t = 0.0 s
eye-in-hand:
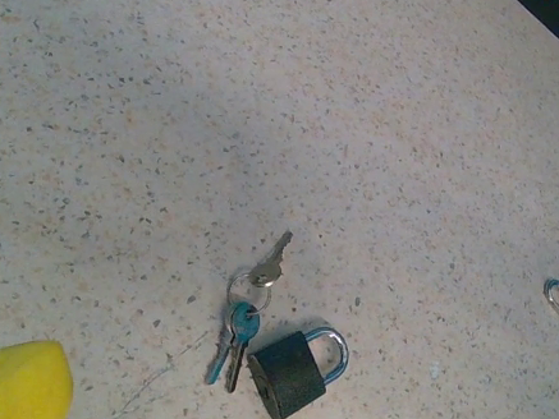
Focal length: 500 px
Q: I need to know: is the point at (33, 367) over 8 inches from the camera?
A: Nope.
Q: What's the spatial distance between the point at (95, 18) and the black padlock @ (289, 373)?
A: 7.9 inches.
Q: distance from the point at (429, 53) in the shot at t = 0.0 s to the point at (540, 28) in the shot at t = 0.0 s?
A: 8.4 inches.
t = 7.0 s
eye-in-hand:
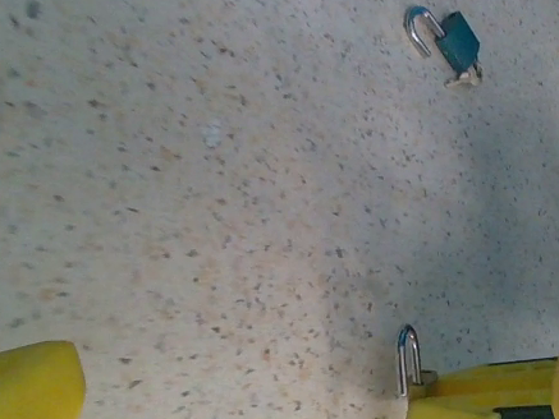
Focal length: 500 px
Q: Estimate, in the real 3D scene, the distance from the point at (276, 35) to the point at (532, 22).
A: 10.0 inches.
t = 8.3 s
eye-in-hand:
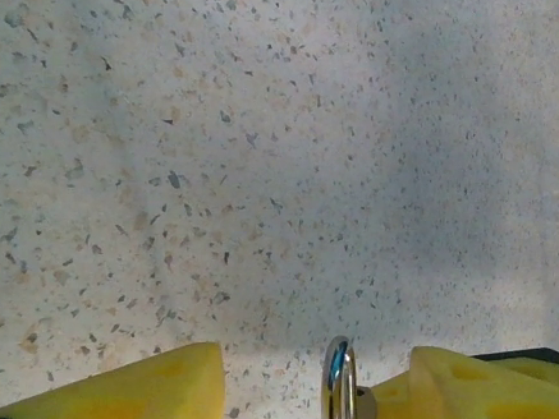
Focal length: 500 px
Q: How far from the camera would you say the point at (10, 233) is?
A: 4.3 inches.
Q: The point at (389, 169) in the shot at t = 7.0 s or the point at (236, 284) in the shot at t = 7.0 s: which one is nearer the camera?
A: The point at (236, 284) in the shot at t = 7.0 s.
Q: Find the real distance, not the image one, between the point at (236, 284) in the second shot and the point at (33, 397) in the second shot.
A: 3.7 inches.
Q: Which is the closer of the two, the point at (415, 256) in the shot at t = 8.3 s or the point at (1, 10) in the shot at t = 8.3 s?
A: The point at (1, 10) in the shot at t = 8.3 s.
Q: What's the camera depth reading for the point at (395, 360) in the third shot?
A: 8.8 inches.
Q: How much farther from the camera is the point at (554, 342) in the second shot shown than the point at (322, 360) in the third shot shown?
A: 5.5 inches.
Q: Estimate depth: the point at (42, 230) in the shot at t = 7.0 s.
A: 5.4 inches.
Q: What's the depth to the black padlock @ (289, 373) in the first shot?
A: 9.1 inches.
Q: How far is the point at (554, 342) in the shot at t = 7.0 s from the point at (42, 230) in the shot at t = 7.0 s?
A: 12.7 inches.
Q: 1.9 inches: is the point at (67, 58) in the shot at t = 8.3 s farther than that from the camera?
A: Yep.
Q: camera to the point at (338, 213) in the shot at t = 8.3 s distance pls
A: 7.5 inches.
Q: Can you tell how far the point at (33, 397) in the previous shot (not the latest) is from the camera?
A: 3.3 inches.
